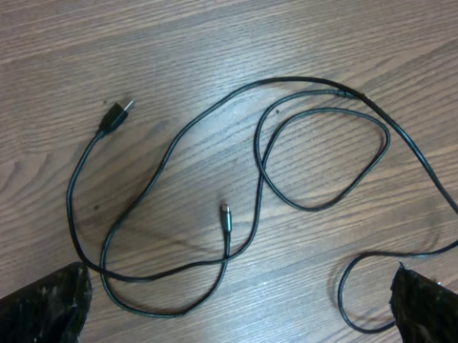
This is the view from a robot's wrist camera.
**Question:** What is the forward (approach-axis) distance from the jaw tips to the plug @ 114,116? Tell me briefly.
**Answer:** The approach depth from the fingertips to the plug @ 114,116 is about 21.9 cm.

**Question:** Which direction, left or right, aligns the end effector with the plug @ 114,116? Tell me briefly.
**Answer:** The plug @ 114,116 is positioned to the gripper's left.

